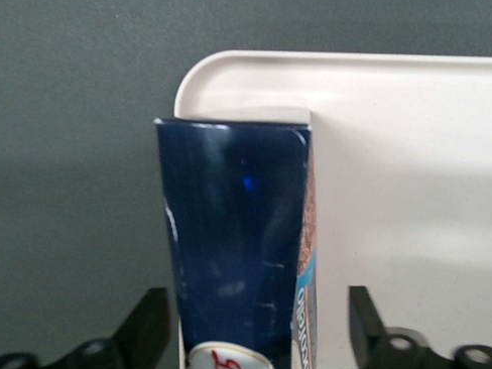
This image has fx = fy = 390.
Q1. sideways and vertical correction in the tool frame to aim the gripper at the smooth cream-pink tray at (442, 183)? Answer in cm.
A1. right 8.7 and up 4.1

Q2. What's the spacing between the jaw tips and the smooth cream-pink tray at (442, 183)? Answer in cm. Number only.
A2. 9.9

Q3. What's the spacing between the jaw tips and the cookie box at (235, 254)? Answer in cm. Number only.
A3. 5.3

